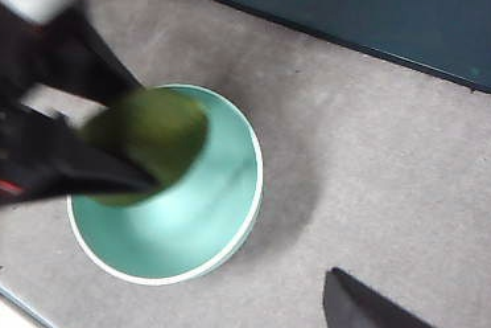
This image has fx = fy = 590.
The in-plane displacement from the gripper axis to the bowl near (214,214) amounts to 4 centimetres right and 11 centimetres down.
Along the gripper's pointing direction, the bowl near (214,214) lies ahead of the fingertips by 23 centimetres.
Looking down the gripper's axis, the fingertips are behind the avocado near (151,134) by 16 centimetres.
